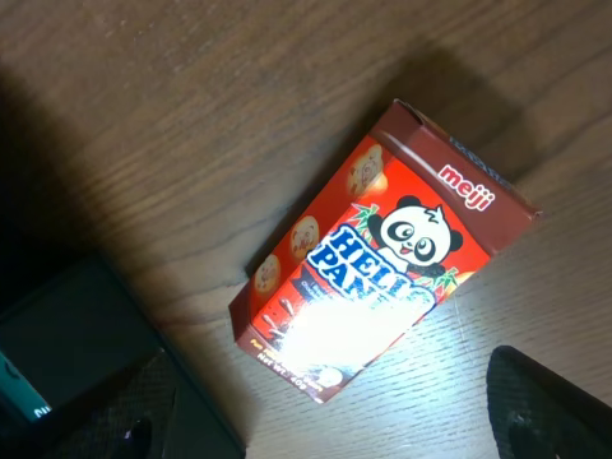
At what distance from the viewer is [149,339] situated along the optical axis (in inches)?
10.31

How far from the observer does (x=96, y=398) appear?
0.231ft

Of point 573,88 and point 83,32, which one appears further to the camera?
point 83,32

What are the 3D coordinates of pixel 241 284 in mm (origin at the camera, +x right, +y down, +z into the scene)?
(-37, 33, 246)

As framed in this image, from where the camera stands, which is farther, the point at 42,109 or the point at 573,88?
the point at 42,109

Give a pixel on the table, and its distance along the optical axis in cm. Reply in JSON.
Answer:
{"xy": [596, 281], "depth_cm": 20.4}

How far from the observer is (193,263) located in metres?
0.25

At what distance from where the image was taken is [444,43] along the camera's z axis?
17.5 centimetres

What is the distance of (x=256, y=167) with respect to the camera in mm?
214

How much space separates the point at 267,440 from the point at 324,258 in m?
0.18

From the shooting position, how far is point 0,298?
0.20 meters

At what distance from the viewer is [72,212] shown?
0.25m

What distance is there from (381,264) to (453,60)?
0.310 ft

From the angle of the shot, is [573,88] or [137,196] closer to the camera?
[573,88]

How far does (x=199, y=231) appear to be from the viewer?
9.31 inches

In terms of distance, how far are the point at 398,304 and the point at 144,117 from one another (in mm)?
157

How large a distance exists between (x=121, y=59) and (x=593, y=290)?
0.869ft

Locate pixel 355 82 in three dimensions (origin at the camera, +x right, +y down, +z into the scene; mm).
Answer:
(23, -68, 188)
